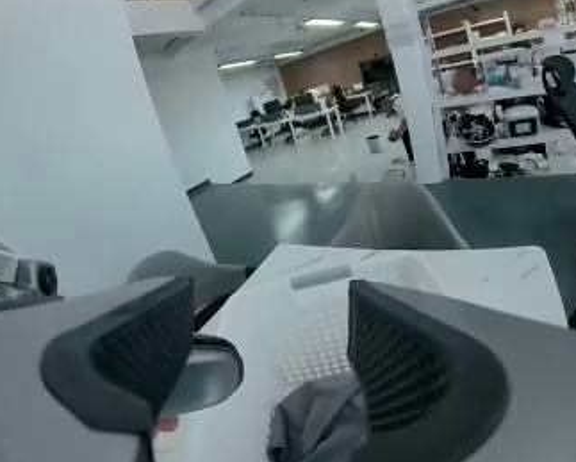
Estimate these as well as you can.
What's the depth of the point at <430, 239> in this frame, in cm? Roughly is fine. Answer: Maybe 87 cm.
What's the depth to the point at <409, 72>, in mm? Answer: I'd estimate 1885 mm.
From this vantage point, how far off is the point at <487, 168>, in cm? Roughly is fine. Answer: It's roughly 230 cm from the lens.
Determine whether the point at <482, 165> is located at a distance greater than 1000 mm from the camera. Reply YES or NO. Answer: YES
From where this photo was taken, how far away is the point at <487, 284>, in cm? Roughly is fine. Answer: Its depth is about 49 cm.
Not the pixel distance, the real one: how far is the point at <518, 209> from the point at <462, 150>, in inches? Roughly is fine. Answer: It comes to 27 in.
